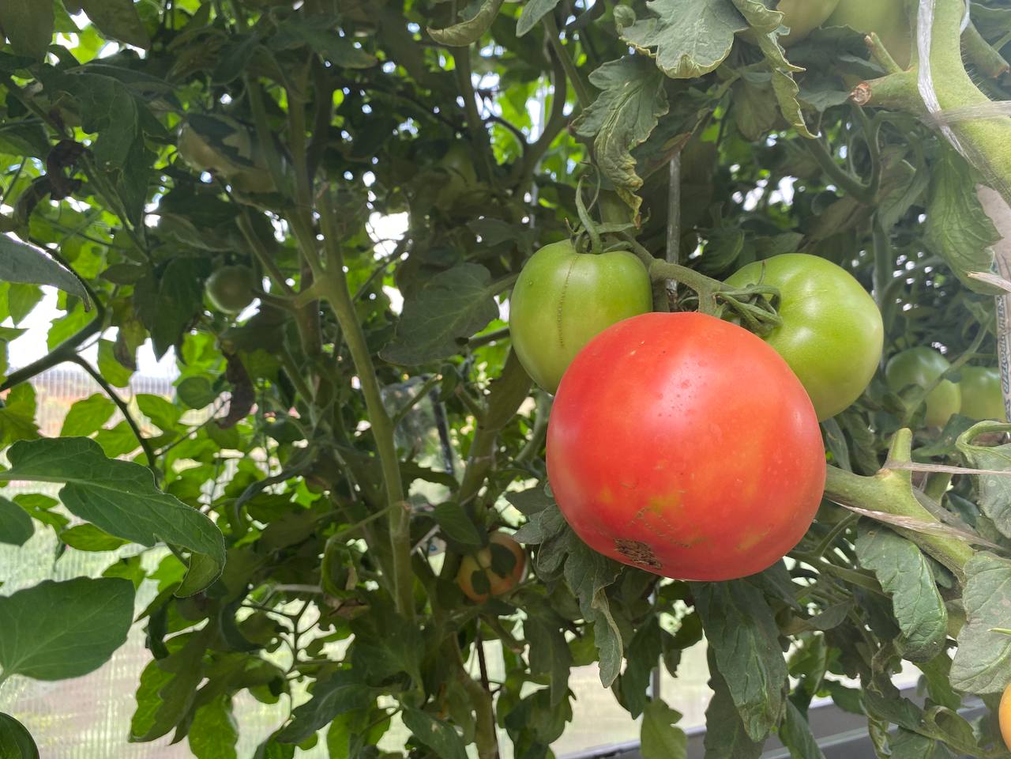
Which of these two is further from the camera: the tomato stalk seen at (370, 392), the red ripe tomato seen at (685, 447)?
tomato stalk
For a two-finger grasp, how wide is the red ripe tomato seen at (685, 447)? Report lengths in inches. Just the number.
3.6
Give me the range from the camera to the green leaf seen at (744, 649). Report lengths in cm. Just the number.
39.5
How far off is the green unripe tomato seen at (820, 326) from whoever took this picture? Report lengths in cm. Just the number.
36.4
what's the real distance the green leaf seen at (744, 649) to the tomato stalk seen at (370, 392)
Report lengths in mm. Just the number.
269
